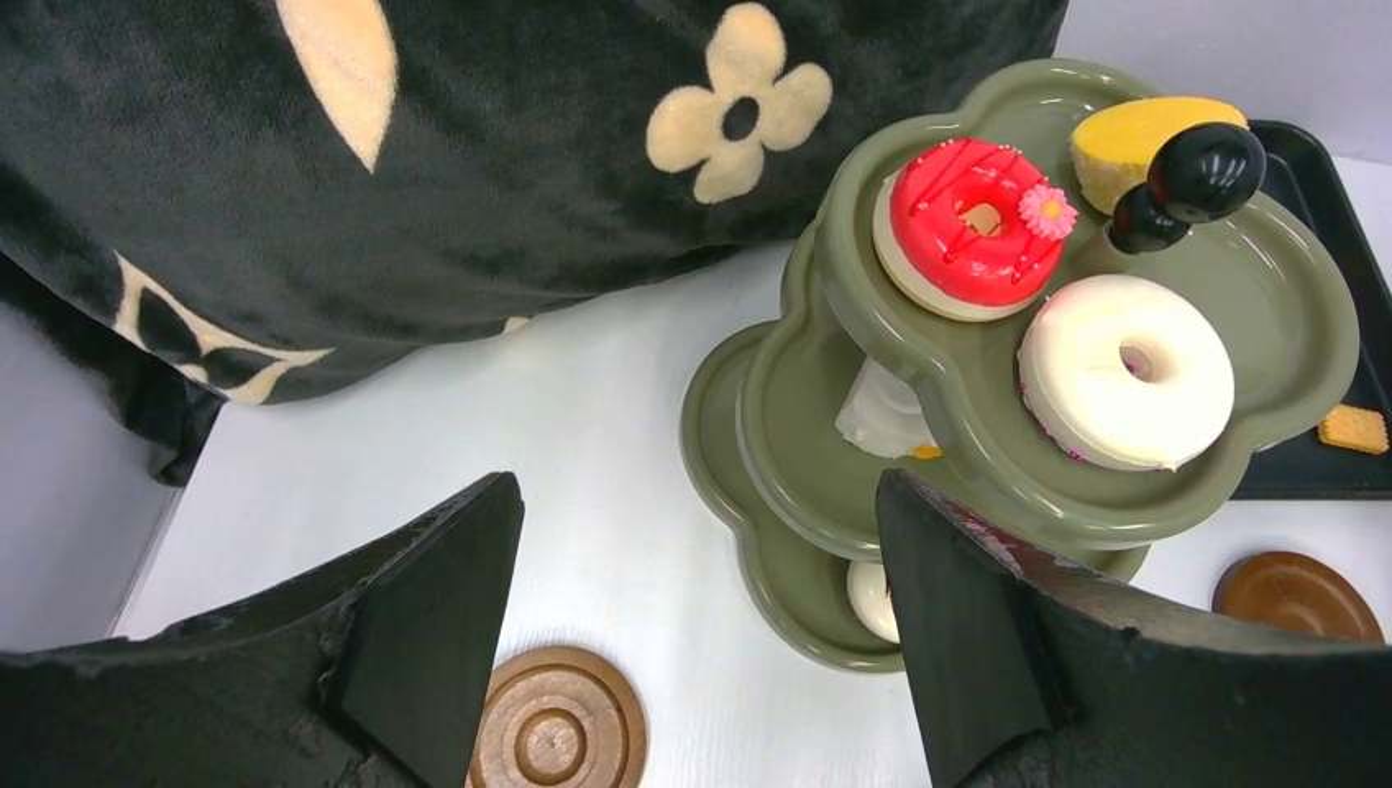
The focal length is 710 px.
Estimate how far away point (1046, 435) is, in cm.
24.0
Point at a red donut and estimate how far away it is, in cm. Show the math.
Location: (974, 217)
Endpoints: (903, 168), (1038, 293)
Size in the image = √((1038 - 903)² + (293 - 168)²) = 184 px
True size ≈ 6.4 cm
Depth = focal length · true size / size in the image = 710 · 6.4 / 184 = 24.7 cm
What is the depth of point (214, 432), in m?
0.47
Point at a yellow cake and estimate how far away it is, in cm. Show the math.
Location: (1118, 138)
Endpoints: (1078, 178), (1203, 98)
Size in the image = √((1203 - 1078)² + (178 - 98)²) = 148 px
True size ≈ 5.4 cm
Depth = focal length · true size / size in the image = 710 · 5.4 / 148 = 25.9 cm
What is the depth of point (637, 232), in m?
0.41
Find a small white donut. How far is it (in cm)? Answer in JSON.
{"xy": [867, 590], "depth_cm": 43.0}
